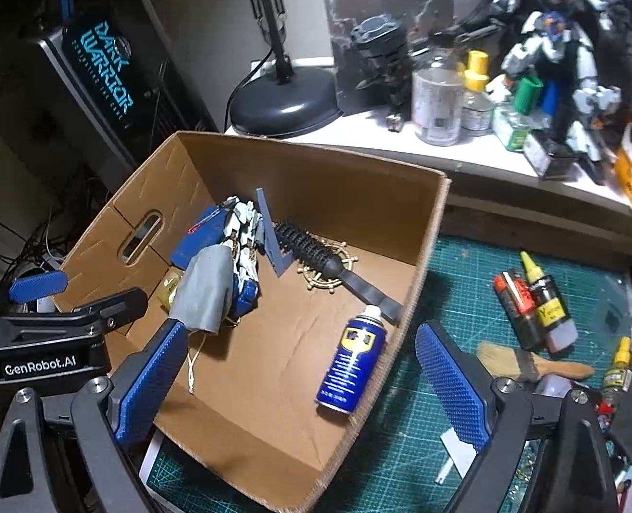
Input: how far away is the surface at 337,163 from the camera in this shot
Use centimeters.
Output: ~27.3 cm.
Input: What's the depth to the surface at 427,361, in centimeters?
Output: ~10.7 cm.
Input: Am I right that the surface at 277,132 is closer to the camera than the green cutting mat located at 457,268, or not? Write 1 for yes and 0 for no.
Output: 1
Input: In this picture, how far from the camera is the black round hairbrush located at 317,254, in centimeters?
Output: ~36.1 cm.
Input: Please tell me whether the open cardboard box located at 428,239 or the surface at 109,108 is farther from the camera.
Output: The surface at 109,108.
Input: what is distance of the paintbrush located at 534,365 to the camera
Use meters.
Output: ~0.241 m.
